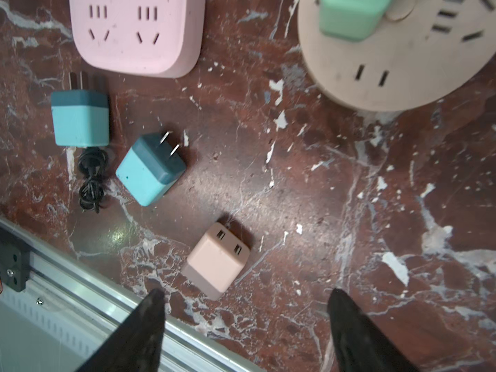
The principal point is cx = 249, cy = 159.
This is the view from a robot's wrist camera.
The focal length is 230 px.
Please state where the round beige socket is relative to the camera as three numbers (x, y, z) in inches, using axes x forward, y right, z down.
(4.6, 3.9, -2.5)
